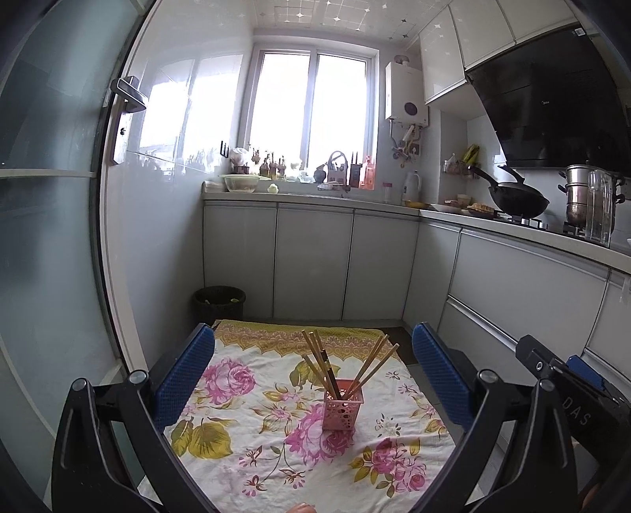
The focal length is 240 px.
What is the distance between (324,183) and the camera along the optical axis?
1.697 meters

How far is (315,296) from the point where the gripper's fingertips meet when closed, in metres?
1.249

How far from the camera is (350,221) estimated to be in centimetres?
128.6

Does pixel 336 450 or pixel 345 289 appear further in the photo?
pixel 345 289

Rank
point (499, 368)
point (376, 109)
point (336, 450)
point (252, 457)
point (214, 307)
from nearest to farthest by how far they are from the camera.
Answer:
1. point (252, 457)
2. point (336, 450)
3. point (499, 368)
4. point (214, 307)
5. point (376, 109)

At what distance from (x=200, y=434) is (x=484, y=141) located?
2077 mm

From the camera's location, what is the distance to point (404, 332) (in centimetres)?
144.2

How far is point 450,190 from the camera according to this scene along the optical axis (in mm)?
1526

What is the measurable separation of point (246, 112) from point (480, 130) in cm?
181.5

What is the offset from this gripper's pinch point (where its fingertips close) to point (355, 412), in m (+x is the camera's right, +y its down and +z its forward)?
(0.081, 0.275, 0.284)

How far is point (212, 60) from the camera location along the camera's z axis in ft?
2.733

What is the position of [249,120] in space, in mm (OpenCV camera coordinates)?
(-534, -1107, 1694)

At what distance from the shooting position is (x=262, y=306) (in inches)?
52.88

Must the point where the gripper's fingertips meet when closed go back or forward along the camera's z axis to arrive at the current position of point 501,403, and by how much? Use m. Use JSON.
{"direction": "back", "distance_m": 0.082}

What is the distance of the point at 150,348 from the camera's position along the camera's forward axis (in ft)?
2.086

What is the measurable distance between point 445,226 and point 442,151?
30.64 inches

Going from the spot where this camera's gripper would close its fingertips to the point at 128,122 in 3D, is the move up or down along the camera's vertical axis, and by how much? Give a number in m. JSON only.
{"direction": "up", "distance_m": 0.293}

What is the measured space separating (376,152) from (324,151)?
16.30 inches

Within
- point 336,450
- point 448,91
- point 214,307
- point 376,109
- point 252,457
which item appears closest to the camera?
point 252,457

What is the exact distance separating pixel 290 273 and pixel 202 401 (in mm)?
909

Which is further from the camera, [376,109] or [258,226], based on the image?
[376,109]

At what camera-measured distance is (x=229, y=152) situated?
155.7cm

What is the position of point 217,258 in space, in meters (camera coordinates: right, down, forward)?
(-0.533, 0.003, 1.248)

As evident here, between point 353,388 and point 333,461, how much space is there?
0.543 ft

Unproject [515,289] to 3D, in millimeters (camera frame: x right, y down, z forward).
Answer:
(681, 105, 619)

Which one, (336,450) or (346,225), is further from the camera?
(346,225)

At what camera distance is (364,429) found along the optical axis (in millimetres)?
431
